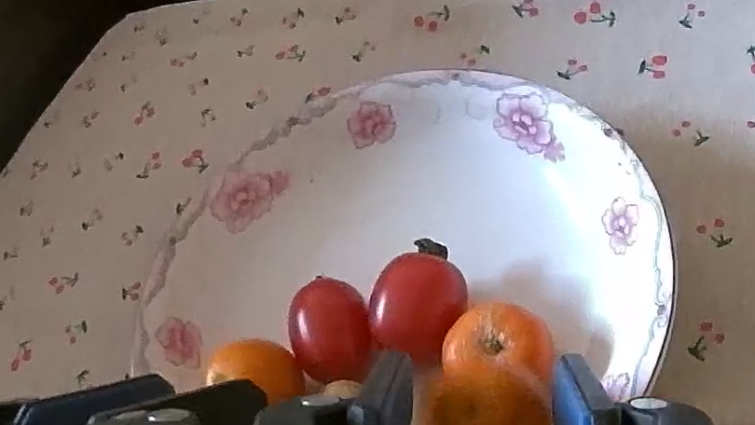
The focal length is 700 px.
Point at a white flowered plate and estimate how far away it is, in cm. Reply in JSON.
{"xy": [537, 197], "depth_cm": 25.1}
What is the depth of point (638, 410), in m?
0.102
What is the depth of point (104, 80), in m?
0.399
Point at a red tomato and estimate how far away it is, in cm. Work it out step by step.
Location: (324, 319)
Edge pixels: (327, 278), (333, 380)
Span in pixels = √((333 - 327)² + (380 - 278)²) = 102 px
Physical span ≈ 3.4 cm
Distance from the camera = focal length · physical span / span in pixels = 700 · 3.4 / 102 = 23.3 cm
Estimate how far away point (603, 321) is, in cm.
21.2
